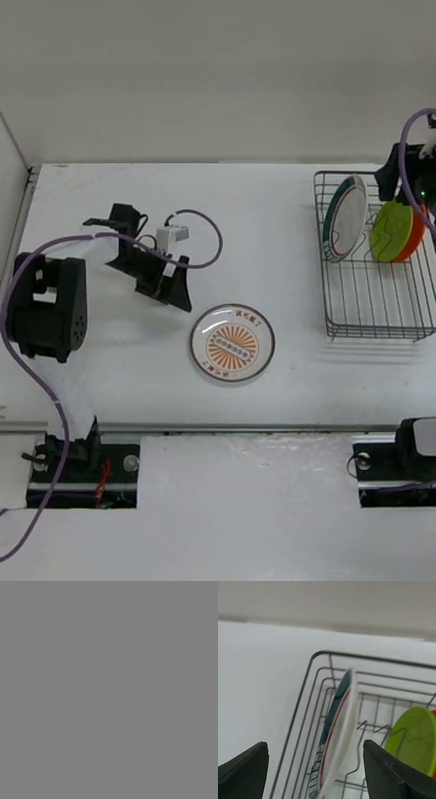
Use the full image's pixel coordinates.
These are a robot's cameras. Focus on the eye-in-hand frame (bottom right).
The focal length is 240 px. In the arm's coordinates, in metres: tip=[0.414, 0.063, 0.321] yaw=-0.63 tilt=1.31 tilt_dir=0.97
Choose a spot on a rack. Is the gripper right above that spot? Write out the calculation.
Rack: at (301, 786)
Going straight down, the gripper lands at: (331, 782)
Gap right in the picture: about -0.066 m
Gap up in the picture: about 0.019 m
Picture right, in the arm's axes = (cos(yaw), sin(yaw)) = (cos(-0.63), sin(-0.63)) = (0.808, -0.589)
Picture up, in the arm's axes = (-sin(yaw), cos(yaw)) = (0.589, 0.808)
Move = gap right * picture right + gap up * picture up = -0.066 * (0.808, -0.589) + 0.019 * (0.589, 0.808) = (-0.042, 0.054) m
New position = tip + move = (0.414, 0.063) + (-0.042, 0.054) = (0.372, 0.117) m
Distance to move = sqrt((-0.042)^2 + 0.054^2) = 0.068 m
Lined up (within 0.02 m)? 0.068 >= 0.02, so no
